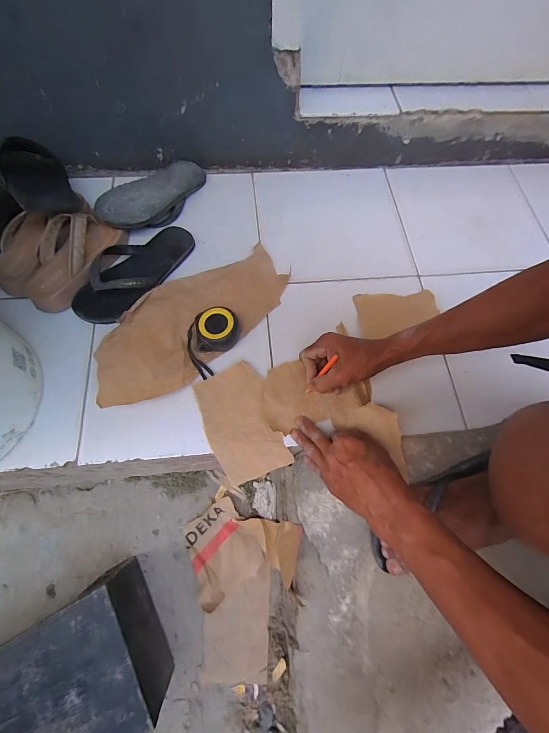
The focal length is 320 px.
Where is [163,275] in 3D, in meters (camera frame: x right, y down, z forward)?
(-0.197, -0.162, 0.565)

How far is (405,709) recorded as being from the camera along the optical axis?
1.593 ft

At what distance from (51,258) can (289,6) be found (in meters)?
0.561

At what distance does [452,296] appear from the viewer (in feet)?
2.077

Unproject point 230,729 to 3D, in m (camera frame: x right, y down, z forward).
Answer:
(-0.074, 0.613, 0.539)

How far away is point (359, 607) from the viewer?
494 mm

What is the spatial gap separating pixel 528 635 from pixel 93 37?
870 mm

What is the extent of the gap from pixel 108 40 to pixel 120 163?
0.206 m

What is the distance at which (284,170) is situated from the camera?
2.330 feet

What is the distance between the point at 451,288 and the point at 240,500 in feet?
1.940

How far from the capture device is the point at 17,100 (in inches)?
21.52

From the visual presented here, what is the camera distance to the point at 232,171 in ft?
2.300

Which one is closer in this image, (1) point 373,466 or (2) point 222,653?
(1) point 373,466

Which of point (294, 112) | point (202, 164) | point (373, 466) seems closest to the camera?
point (373, 466)

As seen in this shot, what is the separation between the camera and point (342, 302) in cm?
59.9

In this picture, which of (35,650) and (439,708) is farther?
(439,708)

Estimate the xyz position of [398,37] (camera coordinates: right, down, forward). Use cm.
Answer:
(23.5, -62.1, 60.3)

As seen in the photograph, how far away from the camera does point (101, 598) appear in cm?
45.9

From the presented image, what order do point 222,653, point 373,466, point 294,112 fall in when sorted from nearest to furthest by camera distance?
point 373,466, point 222,653, point 294,112

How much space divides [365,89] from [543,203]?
507 millimetres

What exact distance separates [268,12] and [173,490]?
823mm

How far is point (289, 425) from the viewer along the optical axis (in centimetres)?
50.5

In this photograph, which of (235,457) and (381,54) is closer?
(235,457)
